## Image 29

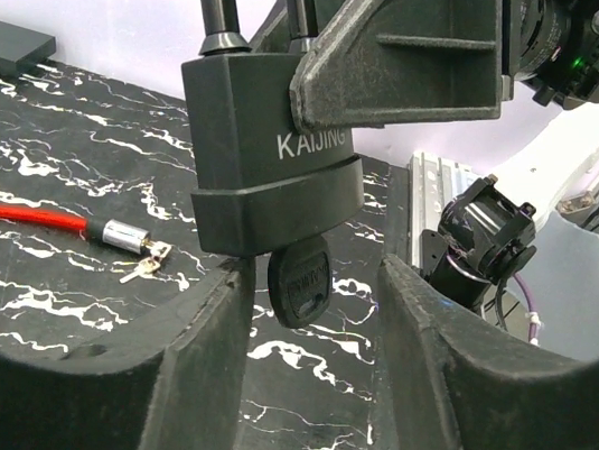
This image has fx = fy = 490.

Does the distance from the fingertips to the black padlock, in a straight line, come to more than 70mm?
No

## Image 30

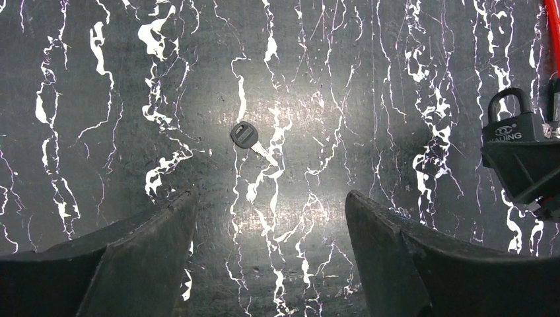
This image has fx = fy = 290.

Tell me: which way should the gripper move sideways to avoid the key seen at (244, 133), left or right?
right

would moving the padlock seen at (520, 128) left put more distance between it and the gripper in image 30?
No

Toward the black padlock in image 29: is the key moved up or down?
up

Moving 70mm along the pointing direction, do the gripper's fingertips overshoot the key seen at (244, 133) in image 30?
No

